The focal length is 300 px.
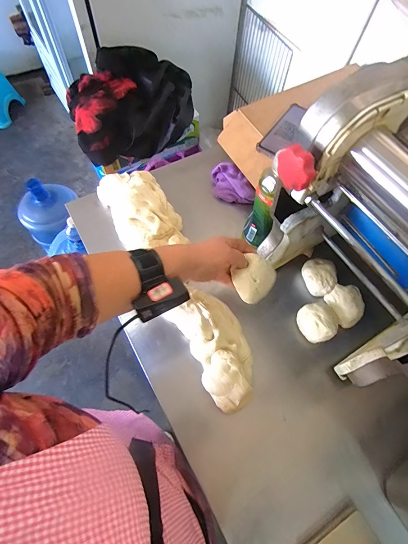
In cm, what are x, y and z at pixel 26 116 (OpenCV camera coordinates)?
(-110.5, -96.5, 185.8)

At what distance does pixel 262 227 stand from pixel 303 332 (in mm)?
202

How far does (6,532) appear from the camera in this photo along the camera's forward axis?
154mm

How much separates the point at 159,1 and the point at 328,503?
1276 millimetres

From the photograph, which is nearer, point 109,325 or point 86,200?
point 86,200

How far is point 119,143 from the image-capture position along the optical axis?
0.867 metres

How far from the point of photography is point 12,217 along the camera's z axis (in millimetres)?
1539

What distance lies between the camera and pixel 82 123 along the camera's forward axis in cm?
84.1

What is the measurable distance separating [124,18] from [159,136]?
1.134 ft

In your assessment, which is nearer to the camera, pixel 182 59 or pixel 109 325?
pixel 182 59

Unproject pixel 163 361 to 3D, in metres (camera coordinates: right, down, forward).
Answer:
(-0.087, 0.193, 0.645)

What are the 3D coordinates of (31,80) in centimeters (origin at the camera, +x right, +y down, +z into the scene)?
(-119.6, -132.4, 206.9)

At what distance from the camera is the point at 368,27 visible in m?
0.727

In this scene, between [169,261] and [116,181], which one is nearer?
[169,261]

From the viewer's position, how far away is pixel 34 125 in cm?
181.3

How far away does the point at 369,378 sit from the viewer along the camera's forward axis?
0.452 m

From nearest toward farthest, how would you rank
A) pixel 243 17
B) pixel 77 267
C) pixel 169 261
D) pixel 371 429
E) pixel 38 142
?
pixel 77 267
pixel 169 261
pixel 371 429
pixel 243 17
pixel 38 142

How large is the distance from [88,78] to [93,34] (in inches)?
4.81

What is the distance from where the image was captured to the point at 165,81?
912 mm

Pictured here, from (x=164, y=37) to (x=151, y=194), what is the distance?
2.421ft

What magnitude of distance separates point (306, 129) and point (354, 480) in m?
0.515

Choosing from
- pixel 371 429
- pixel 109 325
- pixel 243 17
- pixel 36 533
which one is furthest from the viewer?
pixel 109 325

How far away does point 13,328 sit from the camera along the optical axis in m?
0.246
